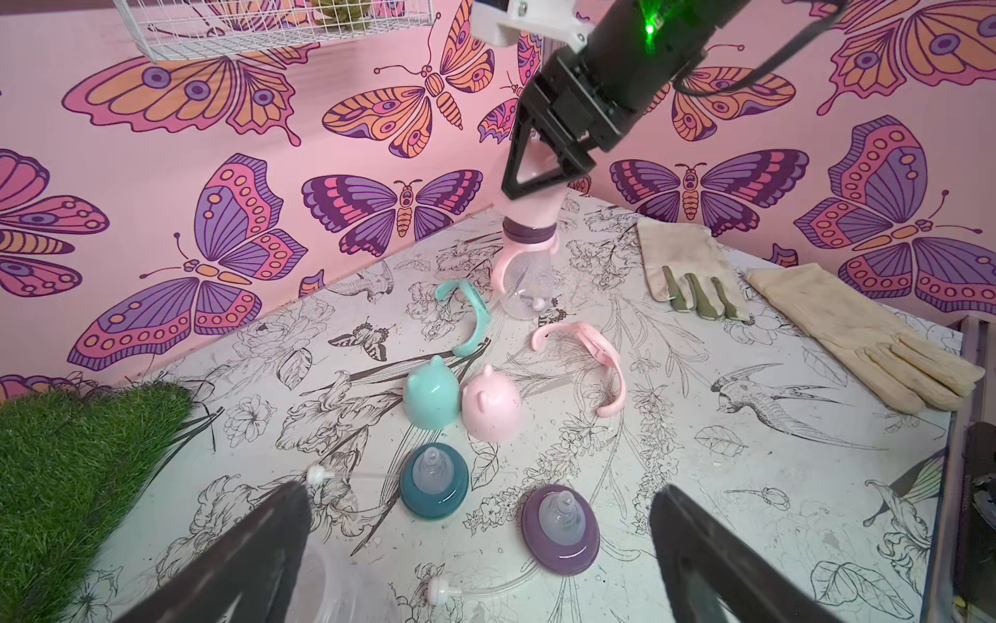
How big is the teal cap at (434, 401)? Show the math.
Physical size ≈ 6.9 cm
Endpoints: (414, 369), (449, 424)
Apparent size = √((449 - 414)² + (424 - 369)²) = 65 px
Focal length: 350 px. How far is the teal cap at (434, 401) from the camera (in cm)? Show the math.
Depth = focal length × physical size / apparent size = 350 × 6.9 / 65 = 37.2 cm
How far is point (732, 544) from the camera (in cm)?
7.0
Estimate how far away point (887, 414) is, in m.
0.380
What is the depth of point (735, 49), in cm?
52.5
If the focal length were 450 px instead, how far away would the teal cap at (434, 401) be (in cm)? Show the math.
Depth = focal length × physical size / apparent size = 450 × 6.9 / 65 = 47.8 cm
